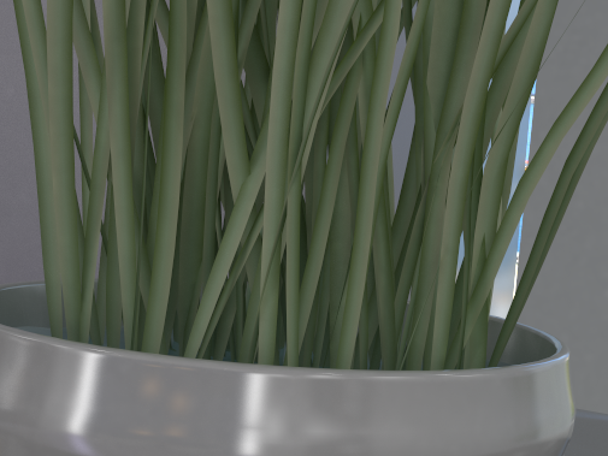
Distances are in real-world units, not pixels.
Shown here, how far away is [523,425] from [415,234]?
1.8 inches

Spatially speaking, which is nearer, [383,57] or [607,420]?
[383,57]

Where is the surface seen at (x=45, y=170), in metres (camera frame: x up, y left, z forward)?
(0.01, 0.06, 0.26)

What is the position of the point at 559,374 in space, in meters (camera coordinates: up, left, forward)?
(-0.03, -0.05, 0.23)

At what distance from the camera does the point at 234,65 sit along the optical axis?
0.69 feet

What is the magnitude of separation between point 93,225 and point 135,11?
45 millimetres

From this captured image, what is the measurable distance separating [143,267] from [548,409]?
9 centimetres

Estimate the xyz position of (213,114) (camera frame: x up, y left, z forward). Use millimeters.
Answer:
(23, 18, 217)

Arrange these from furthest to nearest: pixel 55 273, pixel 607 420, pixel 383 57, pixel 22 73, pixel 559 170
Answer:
pixel 559 170, pixel 607 420, pixel 22 73, pixel 55 273, pixel 383 57

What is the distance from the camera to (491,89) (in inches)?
10.0

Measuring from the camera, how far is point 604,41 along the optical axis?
125 inches

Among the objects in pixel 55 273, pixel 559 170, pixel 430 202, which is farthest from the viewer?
pixel 559 170

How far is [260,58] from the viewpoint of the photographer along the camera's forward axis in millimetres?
287

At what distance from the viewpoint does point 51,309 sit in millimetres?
254

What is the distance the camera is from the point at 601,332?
317 centimetres

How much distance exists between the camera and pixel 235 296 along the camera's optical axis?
25cm

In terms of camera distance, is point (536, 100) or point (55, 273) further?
point (536, 100)

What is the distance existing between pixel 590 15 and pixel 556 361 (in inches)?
124

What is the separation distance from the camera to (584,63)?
10.5 feet

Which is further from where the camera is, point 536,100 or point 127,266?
point 536,100

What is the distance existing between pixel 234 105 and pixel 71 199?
0.04m

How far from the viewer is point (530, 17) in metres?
0.25
